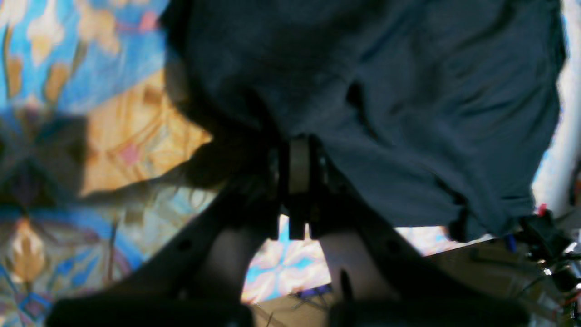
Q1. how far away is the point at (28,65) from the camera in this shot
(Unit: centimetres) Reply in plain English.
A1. The point at (28,65) sits 8.3 centimetres from the camera.

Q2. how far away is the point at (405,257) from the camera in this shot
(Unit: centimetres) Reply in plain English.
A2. The point at (405,257) sits 6.1 centimetres from the camera.

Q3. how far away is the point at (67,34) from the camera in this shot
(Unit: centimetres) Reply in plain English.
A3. The point at (67,34) sits 8.6 centimetres from the camera.

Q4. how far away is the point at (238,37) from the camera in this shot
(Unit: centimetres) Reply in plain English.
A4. The point at (238,37) sits 11.3 centimetres from the camera.

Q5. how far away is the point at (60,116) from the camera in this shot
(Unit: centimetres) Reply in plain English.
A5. The point at (60,116) sits 9.0 centimetres from the camera.

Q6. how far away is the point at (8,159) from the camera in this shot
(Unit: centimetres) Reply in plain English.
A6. The point at (8,159) sits 8.5 centimetres from the camera.

